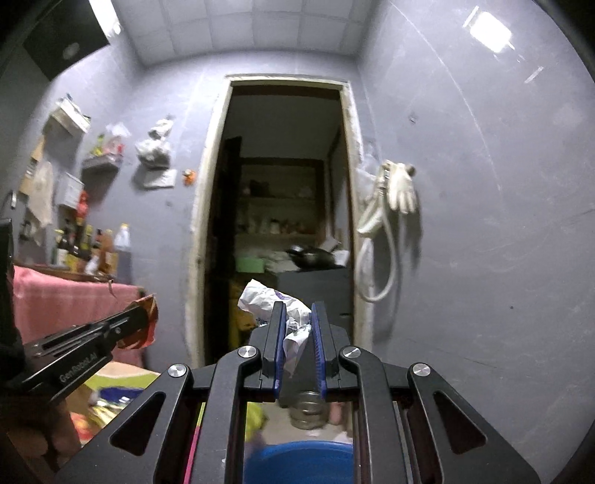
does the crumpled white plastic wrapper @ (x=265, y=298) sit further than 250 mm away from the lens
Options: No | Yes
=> No
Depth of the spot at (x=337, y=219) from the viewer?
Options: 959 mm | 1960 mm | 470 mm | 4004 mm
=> 1960 mm
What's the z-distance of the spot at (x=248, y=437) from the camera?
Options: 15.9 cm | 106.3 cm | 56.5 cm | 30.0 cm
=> 30.0 cm
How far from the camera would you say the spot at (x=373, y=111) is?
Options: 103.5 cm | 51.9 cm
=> 103.5 cm
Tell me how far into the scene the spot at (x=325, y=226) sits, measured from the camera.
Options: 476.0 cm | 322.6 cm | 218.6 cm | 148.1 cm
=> 218.6 cm
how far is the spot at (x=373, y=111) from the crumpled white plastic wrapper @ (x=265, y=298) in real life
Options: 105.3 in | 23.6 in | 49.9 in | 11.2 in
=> 49.9 in
